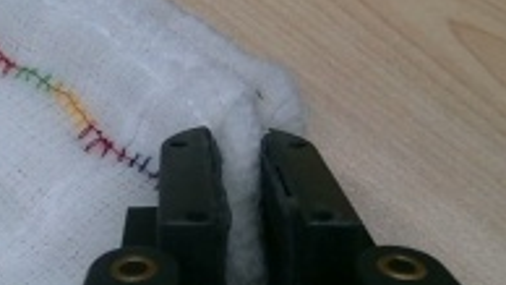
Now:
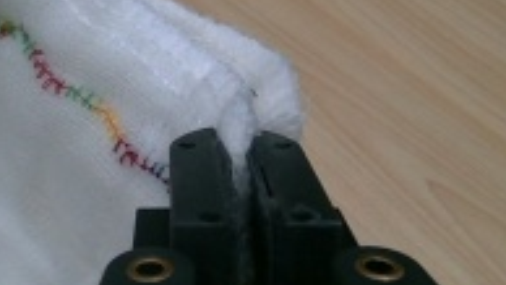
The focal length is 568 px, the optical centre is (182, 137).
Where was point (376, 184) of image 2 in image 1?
[366, 39]
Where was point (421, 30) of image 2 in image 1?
out of view
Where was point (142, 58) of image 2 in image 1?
moved
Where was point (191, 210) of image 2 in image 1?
on the gripper
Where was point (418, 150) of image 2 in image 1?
out of view
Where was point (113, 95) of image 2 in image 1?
moved
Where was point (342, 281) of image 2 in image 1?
on the gripper
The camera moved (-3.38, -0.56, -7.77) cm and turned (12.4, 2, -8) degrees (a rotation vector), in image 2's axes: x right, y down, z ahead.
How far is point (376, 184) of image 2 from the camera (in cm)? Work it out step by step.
Match in image 1: (366, 39)
Lens distortion: small
Without the rotation = (366, 39) rotated by (-12.4, -2, 8) degrees = (346, 187)
Shift in x = 346 - 376 = -30 px
Pixels from centre = 346 - 182 = 164 px
Depth = (focal length * move right - pixels from centre * move ahead) / shift = (568 * (-3.38) - 164 * (-7.77)) / (-30) = (-1919.84 - (-1274.28)) / (-30) = -645.56 / (-30) = 21.5 cm
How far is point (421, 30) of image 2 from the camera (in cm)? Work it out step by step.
Match in image 1: out of view, so can't triangulate
Depth by eye ~ 25.7 cm
